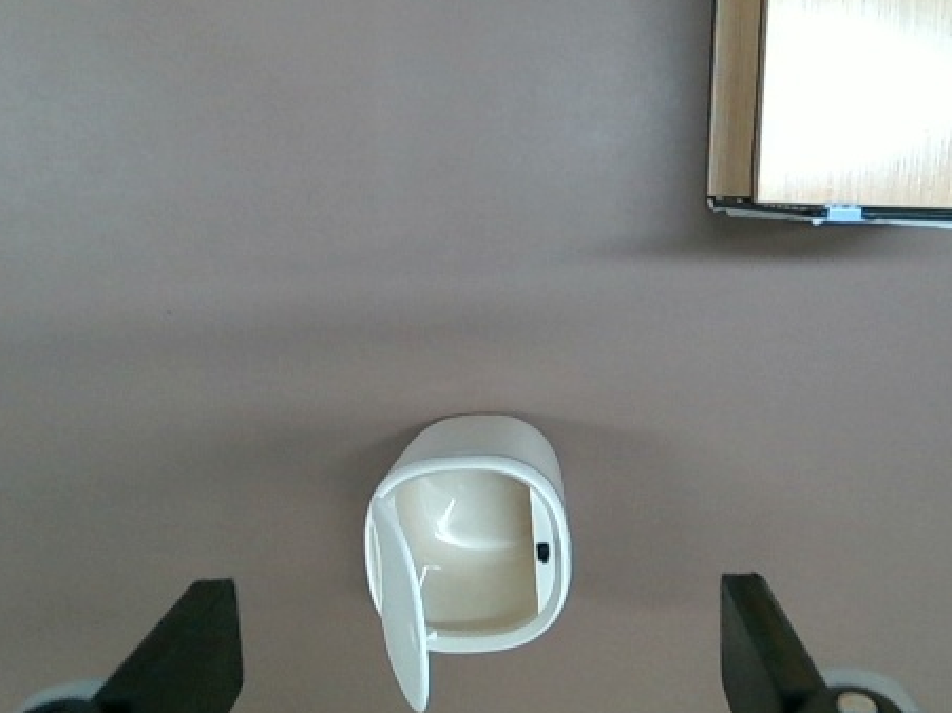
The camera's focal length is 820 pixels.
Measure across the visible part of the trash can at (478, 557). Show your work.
True size ≈ 13.1 cm
Endpoints: (369, 572), (567, 546)
Apparent size = √((567 − 369)² + (572 − 546)²) = 200 px
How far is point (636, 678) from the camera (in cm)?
67.8
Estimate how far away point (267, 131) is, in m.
0.63
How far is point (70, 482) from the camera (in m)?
0.67
